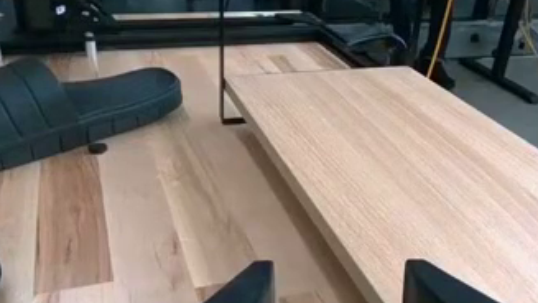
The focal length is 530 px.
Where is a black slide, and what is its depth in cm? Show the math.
Location: (20, 117)
Opposite edges: (18, 60), (48, 156)
Apparent span = sqrt((48 - 18)^2 + (156 - 60)^2) = 101 px
Real span ≈ 8.4 cm
Depth = focal length * real span / apparent span = 530 * 8.4 / 101 = 44.1 cm
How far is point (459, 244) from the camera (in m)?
0.292
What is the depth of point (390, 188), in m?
0.339
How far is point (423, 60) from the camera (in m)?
3.251
